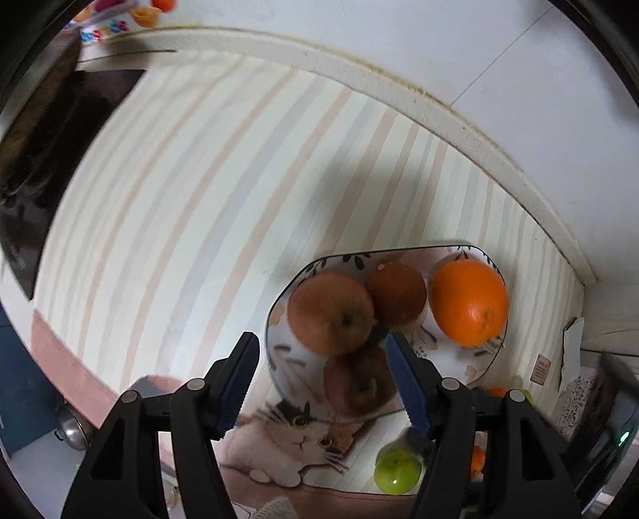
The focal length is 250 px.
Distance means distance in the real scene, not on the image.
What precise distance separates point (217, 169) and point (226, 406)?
227 mm

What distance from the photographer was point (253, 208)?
227mm

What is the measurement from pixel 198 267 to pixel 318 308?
130 millimetres

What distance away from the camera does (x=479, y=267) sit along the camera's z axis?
18.6 centimetres

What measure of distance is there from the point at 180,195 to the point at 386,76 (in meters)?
0.273

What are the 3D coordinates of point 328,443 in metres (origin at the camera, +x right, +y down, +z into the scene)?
(0.008, 0.187, 0.219)

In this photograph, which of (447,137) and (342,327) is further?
(447,137)

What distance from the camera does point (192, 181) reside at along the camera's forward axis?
218mm

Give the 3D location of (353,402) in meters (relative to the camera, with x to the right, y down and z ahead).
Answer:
(0.024, 0.099, 0.166)

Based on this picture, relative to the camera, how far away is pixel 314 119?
0.799 feet

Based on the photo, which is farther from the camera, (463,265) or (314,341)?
(463,265)

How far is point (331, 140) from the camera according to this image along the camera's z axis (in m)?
0.244

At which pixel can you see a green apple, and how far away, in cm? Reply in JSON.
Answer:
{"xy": [397, 470], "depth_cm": 18.6}

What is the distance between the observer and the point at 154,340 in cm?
20.1

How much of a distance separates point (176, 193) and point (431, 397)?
10.55 inches

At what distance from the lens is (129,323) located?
0.197 meters

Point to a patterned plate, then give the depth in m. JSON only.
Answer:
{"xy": [486, 365], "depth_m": 0.229}

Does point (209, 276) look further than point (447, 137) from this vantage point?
No

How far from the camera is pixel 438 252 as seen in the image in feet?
0.738
